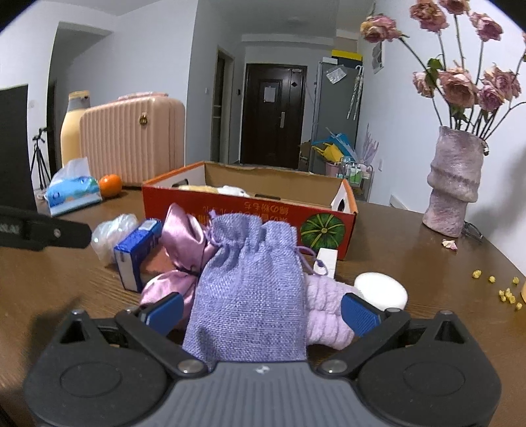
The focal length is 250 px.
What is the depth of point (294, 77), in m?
3.815
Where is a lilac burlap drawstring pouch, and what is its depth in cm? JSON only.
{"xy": [249, 312], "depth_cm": 15.3}
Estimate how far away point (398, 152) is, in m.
1.286
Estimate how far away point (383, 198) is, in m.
1.523
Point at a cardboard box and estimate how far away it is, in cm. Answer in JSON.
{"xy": [331, 223], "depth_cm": 29.8}
